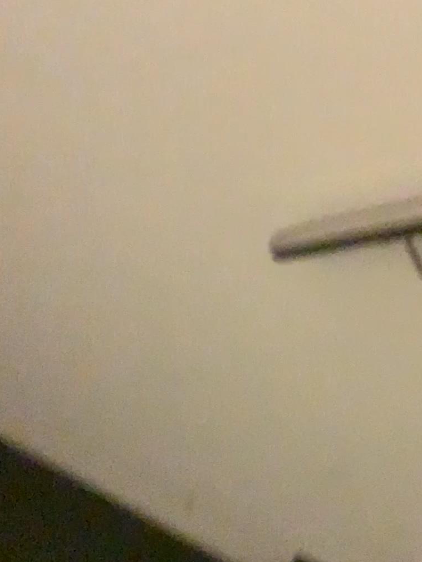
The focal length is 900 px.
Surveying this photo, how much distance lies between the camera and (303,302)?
1.35 m

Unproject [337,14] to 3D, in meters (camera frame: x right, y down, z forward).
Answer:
(0.15, -0.31, 1.07)

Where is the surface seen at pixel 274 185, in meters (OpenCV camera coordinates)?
(0.09, -0.13, 1.26)

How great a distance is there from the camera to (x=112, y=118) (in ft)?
4.50

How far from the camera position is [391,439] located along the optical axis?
1399 millimetres

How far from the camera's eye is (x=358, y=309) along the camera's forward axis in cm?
129

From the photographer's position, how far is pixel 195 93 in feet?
4.10

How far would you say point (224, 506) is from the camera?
5.88 feet

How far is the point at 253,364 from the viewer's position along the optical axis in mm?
1491

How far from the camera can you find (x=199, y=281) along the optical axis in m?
1.46

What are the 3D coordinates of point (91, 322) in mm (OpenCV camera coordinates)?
(-222, 78, 1694)

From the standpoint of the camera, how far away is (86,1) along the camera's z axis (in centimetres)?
128
